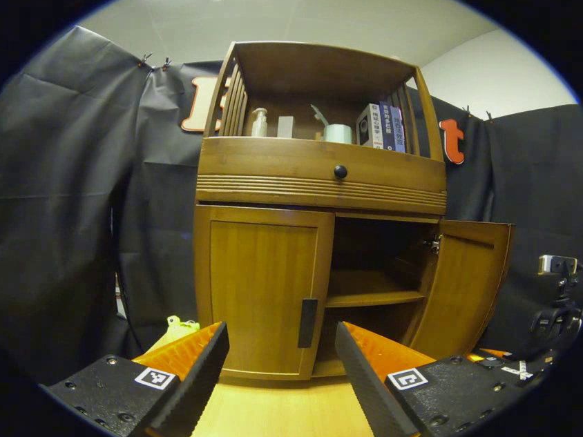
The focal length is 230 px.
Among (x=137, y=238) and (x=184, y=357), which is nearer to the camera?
(x=184, y=357)

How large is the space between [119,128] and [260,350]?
3.083 ft

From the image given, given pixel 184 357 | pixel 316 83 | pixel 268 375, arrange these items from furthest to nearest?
pixel 316 83 > pixel 268 375 > pixel 184 357

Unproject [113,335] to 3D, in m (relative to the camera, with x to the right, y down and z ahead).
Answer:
(-0.701, 0.521, 0.538)

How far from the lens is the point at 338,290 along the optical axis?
0.509 metres

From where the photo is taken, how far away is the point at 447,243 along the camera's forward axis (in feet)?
1.304

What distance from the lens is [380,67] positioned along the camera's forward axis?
20.05 inches

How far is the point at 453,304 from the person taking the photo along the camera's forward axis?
1.128ft

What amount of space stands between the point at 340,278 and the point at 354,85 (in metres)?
0.760

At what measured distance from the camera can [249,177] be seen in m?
0.407

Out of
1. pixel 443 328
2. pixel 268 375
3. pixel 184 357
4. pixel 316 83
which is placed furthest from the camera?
pixel 316 83

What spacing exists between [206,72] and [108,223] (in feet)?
2.908

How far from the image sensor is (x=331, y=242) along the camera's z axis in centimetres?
42.8

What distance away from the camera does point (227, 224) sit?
0.406 meters

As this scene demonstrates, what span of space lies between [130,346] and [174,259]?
52.5 centimetres

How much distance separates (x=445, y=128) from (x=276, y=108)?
842mm

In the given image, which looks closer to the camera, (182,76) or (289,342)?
(289,342)

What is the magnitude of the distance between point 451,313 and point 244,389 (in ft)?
1.925

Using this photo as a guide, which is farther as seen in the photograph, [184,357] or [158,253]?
[158,253]

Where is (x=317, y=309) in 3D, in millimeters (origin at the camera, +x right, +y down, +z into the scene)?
(56, 218, 428)

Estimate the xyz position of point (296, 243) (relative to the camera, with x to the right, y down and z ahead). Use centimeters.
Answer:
(1.0, 5.4, 42.1)

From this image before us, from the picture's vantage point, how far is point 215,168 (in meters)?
0.404

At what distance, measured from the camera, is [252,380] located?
1.537ft
